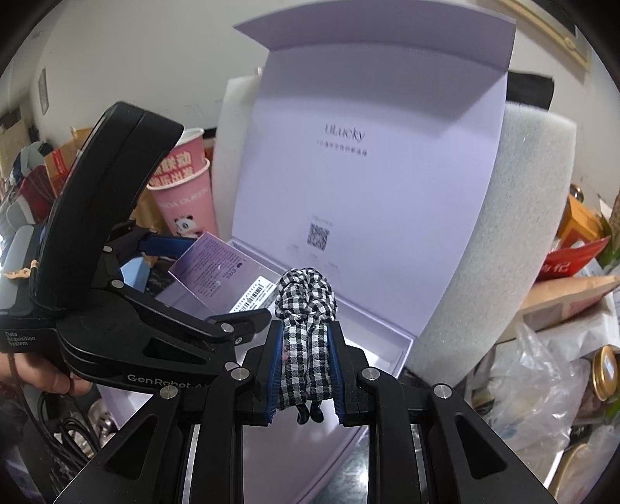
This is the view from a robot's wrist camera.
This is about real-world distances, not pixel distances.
| the spot at pixel [446, 135] → the spot at pixel [445, 163] length | 2.0 cm |
| range the spot at pixel [254, 371] to the spot at pixel [421, 143] | 16.5 cm |
| estimated depth of the spot at pixel [322, 155] | 17.9 cm |
| the spot at pixel [407, 341] distance from lens | 17.9 cm |
| distance from camera to the spot at pixel [421, 143] | 13.4 cm |
| the spot at pixel [446, 135] camera range | 12.2 cm |
| the spot at pixel [445, 163] range from camera | 12.9 cm |
